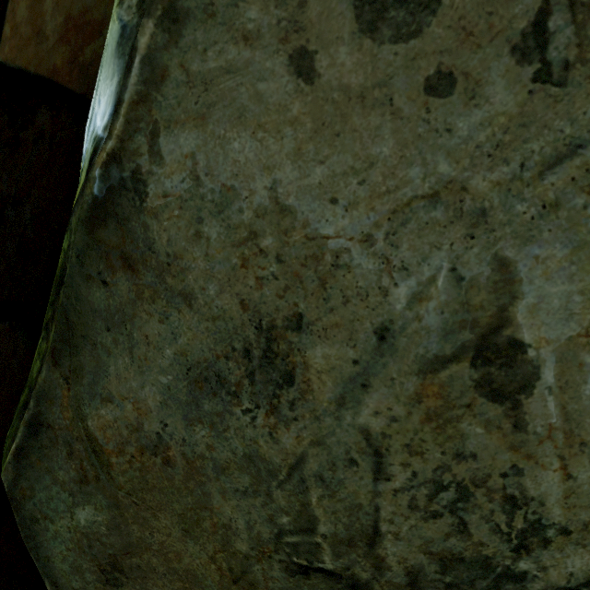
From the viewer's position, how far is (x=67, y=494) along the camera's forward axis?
1.06 meters

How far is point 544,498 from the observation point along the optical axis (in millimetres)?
771

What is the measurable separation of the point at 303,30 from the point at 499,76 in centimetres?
46

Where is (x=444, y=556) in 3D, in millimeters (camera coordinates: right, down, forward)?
(418, 729, 823)

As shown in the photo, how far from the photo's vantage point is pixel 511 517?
2.58 feet

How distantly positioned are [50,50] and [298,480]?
2051 mm

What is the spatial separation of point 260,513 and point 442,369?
27.7 inches

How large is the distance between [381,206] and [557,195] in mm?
366

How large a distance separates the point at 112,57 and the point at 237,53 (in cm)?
38

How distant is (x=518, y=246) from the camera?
662mm

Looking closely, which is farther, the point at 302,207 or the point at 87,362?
the point at 87,362

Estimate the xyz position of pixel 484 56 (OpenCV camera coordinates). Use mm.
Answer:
(409, -514, 636)

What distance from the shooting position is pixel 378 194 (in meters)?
0.70

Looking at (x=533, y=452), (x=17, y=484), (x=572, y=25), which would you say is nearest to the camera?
(x=572, y=25)

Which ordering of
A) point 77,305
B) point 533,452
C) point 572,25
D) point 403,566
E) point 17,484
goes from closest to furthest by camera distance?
1. point 572,25
2. point 533,452
3. point 403,566
4. point 77,305
5. point 17,484

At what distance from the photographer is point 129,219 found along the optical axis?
2.81ft

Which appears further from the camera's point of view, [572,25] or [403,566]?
[403,566]

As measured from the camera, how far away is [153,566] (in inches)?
40.2

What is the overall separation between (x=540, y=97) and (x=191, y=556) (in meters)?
1.59

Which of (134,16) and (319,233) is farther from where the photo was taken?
(134,16)

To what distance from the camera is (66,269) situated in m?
0.98

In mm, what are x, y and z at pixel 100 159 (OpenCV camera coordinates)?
(-551, -384, 833)

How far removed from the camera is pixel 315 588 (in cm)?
91
